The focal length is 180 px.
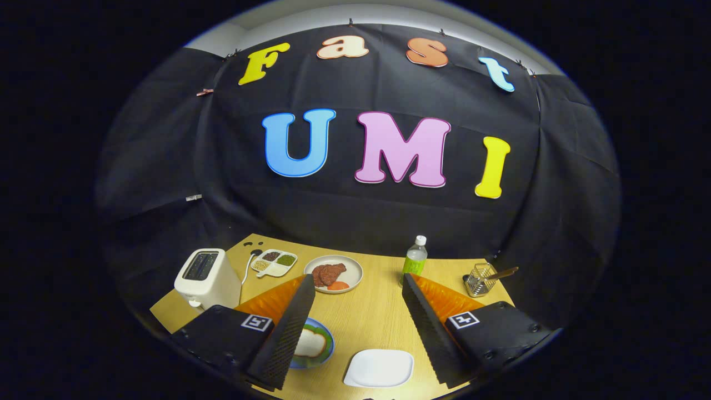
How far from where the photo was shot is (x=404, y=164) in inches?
25.21

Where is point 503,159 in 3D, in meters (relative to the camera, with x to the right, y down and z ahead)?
(0.604, -0.234, 0.573)

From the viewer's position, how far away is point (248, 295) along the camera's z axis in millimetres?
414

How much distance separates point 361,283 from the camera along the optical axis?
54.0 centimetres

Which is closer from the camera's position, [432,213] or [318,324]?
[318,324]

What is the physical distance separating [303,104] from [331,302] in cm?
82.2

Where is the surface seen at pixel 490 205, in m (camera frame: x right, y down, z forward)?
(0.560, -0.007, 0.650)

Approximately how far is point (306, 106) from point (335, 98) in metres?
0.12

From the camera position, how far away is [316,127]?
24.62 inches

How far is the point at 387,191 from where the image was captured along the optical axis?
0.69m

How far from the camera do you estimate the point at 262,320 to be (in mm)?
65

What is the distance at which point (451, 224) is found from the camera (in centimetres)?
69.9

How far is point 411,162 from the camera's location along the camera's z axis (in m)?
0.64

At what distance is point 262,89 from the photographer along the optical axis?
588 mm

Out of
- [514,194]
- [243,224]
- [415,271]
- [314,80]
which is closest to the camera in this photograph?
[415,271]

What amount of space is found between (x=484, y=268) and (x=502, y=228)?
0.31 meters

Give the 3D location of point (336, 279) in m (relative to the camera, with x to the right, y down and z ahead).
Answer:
(-0.080, 0.265, 0.539)

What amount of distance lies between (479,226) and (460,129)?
1.574ft

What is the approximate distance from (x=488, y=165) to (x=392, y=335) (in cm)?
75.9

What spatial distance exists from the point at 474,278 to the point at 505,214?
432 millimetres

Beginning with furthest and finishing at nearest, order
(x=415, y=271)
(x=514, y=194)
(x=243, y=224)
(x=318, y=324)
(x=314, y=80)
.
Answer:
(x=243, y=224) > (x=514, y=194) > (x=314, y=80) > (x=415, y=271) > (x=318, y=324)

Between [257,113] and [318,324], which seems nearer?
[318,324]

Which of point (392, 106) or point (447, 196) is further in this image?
point (447, 196)
